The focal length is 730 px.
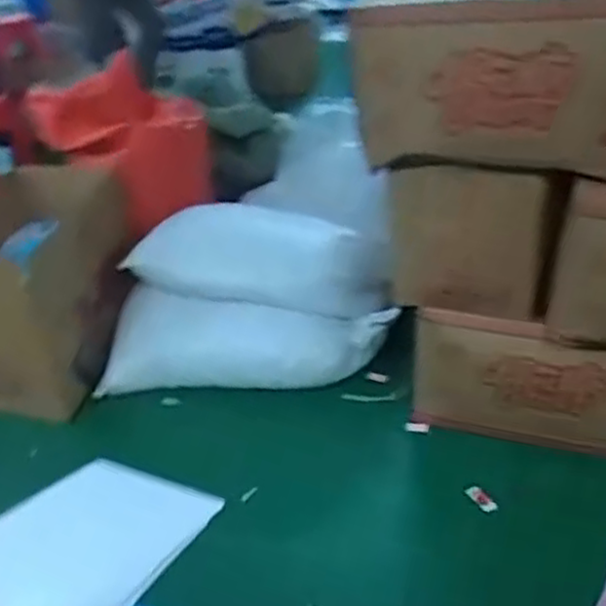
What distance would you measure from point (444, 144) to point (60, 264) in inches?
51.17

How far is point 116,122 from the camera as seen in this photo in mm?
1884

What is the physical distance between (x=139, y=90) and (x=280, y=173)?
1.652 ft

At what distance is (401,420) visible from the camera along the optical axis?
1627 millimetres

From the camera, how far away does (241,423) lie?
1670 millimetres

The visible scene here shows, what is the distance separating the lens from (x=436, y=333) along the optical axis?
1.466m

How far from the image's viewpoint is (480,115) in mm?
1181

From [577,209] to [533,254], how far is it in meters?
0.126

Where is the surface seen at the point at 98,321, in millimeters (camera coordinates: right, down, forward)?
(-484, 45, 1698)

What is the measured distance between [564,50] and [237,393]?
1.017 m

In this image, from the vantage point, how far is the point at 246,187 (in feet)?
7.165

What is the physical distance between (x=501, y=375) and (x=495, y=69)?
597 mm

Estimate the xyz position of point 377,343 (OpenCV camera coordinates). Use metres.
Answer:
(0.177, 0.099, 1.778)

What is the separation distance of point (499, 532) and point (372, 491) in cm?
24.7

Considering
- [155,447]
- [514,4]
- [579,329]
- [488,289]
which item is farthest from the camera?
[155,447]

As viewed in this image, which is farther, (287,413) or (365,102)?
(287,413)

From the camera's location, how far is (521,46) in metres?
1.139

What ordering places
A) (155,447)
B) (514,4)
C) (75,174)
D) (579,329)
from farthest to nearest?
1. (75,174)
2. (155,447)
3. (579,329)
4. (514,4)

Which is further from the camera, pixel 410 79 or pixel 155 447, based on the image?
pixel 155 447

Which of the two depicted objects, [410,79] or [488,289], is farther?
[488,289]

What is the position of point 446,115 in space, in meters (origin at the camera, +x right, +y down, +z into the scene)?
(0.224, -0.295, 1.195)

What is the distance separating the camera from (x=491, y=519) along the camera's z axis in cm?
139.3

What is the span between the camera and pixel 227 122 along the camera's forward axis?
2111 millimetres
